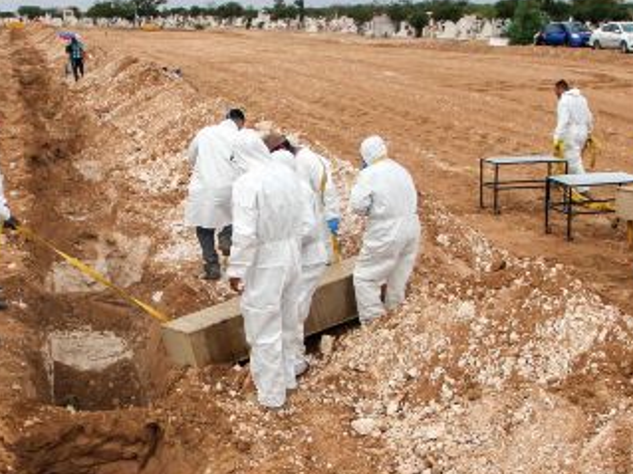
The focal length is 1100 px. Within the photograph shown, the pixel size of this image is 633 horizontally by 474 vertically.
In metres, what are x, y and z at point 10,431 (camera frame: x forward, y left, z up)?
(8.45, 2.42, -1.54)

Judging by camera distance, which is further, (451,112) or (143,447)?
(451,112)

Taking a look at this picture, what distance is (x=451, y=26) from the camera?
57.4m

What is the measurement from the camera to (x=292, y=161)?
30.1 ft

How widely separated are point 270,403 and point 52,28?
66.9 m

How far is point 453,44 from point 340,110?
78.3ft

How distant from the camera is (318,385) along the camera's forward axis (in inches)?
360

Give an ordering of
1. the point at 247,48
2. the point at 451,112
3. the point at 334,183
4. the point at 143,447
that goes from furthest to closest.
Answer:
the point at 247,48, the point at 451,112, the point at 334,183, the point at 143,447

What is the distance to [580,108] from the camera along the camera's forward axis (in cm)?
1441

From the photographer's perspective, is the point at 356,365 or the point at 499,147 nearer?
the point at 356,365

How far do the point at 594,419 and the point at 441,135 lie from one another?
13594mm

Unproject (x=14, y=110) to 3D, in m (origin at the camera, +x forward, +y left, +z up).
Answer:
(25.74, 7.13, 3.01)

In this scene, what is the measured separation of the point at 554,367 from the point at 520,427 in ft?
1.86

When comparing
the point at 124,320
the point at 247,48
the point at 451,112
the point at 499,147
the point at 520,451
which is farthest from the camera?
the point at 247,48

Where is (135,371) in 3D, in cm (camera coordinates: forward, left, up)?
(1137, 190, -141)

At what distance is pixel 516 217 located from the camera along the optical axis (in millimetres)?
14609

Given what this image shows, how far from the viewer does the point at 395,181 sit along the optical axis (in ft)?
31.0

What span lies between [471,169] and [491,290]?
8693mm

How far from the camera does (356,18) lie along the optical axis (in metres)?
74.2

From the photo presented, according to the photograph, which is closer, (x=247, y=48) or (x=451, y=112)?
(x=451, y=112)

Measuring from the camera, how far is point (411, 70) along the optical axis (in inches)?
1325

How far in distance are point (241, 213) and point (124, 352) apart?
4.13 m

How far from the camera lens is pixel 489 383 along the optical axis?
8326 millimetres
